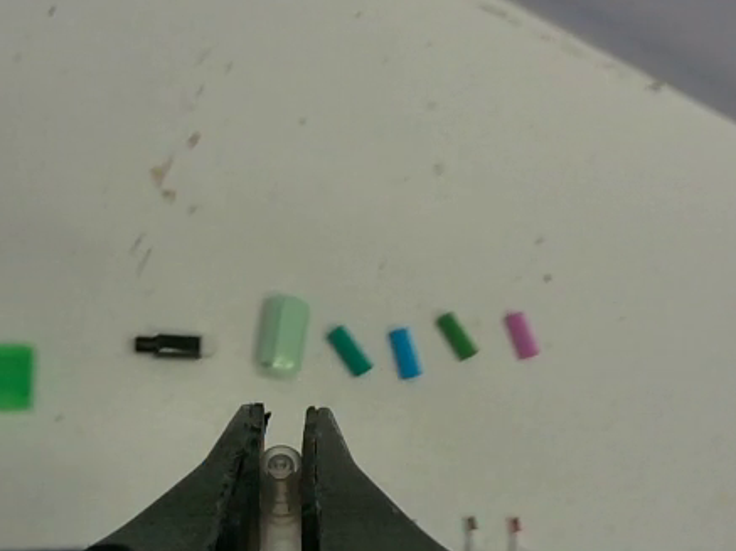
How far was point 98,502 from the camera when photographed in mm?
312

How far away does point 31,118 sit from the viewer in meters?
0.34

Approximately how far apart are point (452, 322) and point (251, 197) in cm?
14.6

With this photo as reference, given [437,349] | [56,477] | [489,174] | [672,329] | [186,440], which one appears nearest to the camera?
[56,477]

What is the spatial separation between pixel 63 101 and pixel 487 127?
0.28m

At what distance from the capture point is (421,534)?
80 millimetres

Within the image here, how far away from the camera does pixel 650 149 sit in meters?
0.54

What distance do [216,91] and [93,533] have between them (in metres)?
0.25

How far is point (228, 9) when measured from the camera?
40.9cm

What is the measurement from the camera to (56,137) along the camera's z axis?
13.62 inches

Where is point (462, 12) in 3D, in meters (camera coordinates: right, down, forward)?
(0.068, -0.191, 0.492)

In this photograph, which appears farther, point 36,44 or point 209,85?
point 209,85

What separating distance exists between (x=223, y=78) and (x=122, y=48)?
0.06m

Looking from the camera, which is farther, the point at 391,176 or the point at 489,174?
the point at 489,174

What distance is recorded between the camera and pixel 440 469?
39.6 cm

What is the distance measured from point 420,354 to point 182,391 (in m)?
0.15

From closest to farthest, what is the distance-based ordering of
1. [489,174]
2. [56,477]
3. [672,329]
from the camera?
[56,477] → [489,174] → [672,329]

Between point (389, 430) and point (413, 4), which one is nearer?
point (389, 430)

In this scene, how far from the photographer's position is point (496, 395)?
426mm

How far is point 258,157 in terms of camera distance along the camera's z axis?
1.292 ft

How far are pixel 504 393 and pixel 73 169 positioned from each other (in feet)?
0.96

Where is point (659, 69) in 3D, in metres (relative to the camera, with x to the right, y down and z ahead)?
(0.247, -0.174, 0.578)

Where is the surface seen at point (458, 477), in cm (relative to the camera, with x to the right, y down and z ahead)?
(5.6, 12.4, 40.1)
